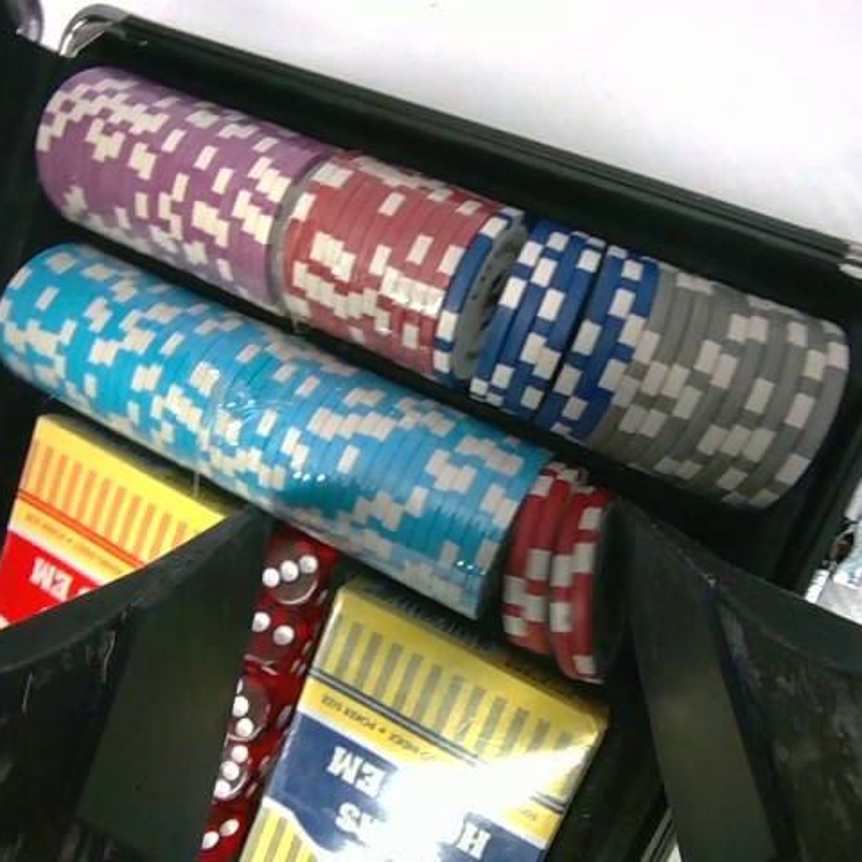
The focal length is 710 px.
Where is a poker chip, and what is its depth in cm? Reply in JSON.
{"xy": [365, 462], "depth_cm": 14.2}
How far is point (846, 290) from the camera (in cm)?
12.4
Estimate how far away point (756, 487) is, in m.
0.124
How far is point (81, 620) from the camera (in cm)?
8.9
